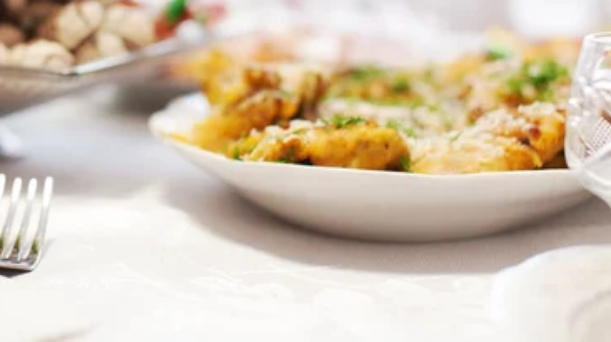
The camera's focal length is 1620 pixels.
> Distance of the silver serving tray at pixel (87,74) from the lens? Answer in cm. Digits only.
88
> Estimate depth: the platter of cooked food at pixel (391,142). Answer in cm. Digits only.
75
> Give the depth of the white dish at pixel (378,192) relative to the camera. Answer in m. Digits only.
0.73
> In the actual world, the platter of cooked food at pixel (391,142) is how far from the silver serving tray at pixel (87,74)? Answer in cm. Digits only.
19
